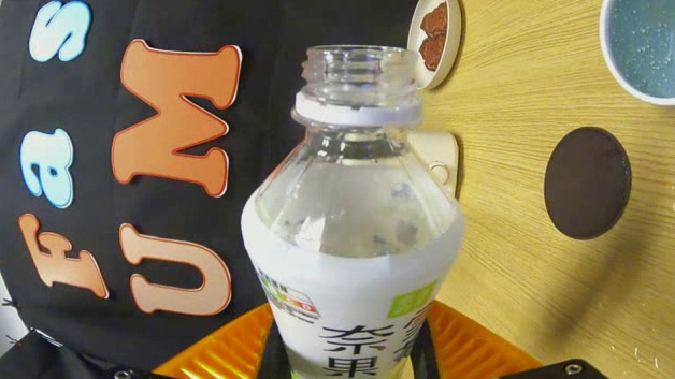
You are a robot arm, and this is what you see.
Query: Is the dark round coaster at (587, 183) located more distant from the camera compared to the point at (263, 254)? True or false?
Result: True
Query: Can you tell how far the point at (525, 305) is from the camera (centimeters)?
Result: It's roughly 33.1 centimeters from the lens.
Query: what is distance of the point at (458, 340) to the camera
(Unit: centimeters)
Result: I'd estimate 10.9 centimeters.
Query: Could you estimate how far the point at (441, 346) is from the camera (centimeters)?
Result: It's about 10.7 centimeters away.
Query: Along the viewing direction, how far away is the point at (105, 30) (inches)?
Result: Around 24.2 inches.
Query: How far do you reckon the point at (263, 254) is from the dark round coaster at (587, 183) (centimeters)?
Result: That's roughly 31.0 centimeters.
